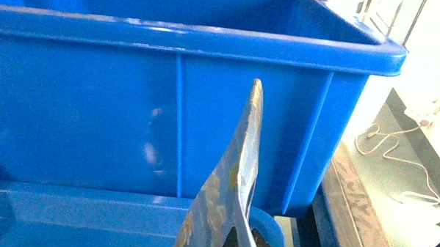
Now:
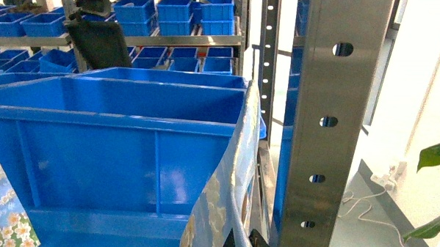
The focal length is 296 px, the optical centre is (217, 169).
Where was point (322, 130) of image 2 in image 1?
out of view
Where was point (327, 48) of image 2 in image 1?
out of view
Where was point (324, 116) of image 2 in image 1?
out of view
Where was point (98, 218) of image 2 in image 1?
[80, 202]
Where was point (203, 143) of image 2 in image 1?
[274, 79]
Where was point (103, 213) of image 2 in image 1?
[89, 194]
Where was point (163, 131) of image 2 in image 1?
[194, 52]
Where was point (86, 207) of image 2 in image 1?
[60, 182]
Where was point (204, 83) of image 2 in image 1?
out of view
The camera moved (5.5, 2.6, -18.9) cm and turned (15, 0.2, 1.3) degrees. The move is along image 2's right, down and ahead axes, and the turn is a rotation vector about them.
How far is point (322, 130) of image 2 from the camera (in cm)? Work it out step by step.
Same point in image 1: out of view, so can't triangulate
Depth by eye ≈ 21.5 cm
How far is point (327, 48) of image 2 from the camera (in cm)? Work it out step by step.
Same point in image 1: out of view, so can't triangulate
Depth by eye ≈ 18.7 cm
